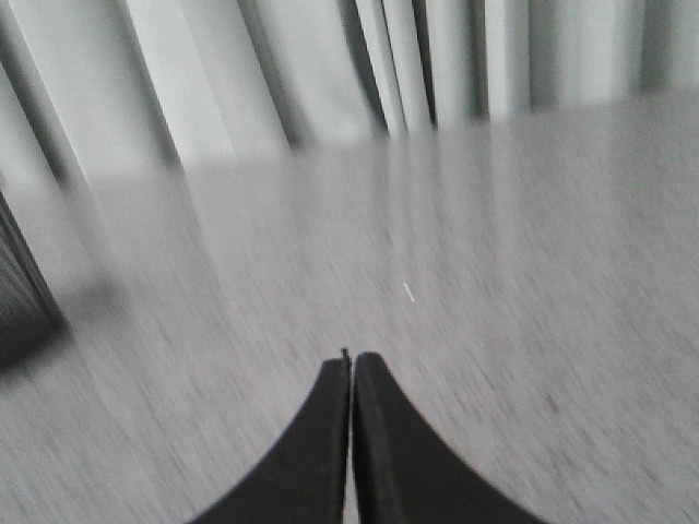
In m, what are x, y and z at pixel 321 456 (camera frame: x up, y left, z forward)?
(-0.029, 0.005, 0.075)

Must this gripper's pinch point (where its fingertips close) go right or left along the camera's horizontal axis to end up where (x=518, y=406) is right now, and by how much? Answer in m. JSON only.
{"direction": "right", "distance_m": 0.066}

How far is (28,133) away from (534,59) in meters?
0.580

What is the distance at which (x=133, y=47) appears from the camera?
1.970 ft

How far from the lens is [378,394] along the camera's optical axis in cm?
9.4

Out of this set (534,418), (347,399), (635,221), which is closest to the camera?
(347,399)

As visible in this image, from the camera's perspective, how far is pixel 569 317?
0.263m

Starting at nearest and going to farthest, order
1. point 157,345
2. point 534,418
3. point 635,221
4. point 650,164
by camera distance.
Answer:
point 534,418 < point 157,345 < point 635,221 < point 650,164

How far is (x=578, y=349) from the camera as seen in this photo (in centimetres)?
24.1

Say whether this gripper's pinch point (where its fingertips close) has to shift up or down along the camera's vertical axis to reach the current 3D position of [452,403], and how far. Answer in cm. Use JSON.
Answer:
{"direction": "down", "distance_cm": 3.2}

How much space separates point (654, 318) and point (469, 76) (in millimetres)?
411

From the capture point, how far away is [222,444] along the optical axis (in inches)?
8.93

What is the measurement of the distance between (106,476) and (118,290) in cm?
17.6

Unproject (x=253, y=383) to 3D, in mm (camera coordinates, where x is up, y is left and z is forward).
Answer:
(-64, 48, 258)

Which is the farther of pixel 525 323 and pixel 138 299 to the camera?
pixel 138 299

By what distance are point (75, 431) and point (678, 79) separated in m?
0.648

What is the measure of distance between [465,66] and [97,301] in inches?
17.32

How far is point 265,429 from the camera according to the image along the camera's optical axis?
230mm

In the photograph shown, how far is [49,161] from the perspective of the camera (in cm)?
65.5

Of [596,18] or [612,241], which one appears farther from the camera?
[596,18]

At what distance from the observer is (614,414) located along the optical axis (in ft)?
0.674

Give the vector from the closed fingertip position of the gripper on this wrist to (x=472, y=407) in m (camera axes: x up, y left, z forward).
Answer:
(-0.033, -0.048, 0.103)

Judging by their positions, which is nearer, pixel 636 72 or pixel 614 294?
pixel 614 294

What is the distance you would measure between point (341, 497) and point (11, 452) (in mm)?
245

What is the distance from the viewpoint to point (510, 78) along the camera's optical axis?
0.584 m

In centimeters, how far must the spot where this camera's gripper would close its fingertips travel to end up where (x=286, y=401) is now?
13.5

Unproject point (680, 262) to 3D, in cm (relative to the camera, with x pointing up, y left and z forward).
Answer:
(-0.6, -17.5, 28.9)
